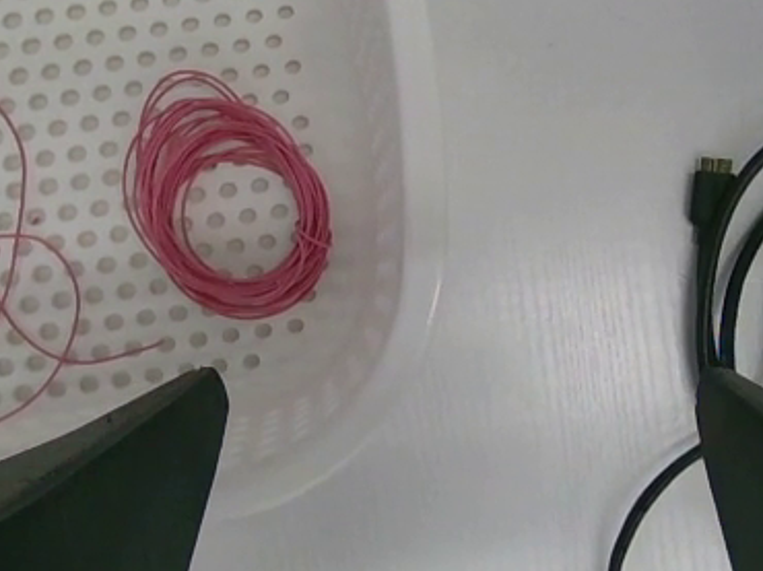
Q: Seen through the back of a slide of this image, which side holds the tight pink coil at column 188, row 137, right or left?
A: Right.
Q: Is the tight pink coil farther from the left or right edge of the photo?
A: Right.
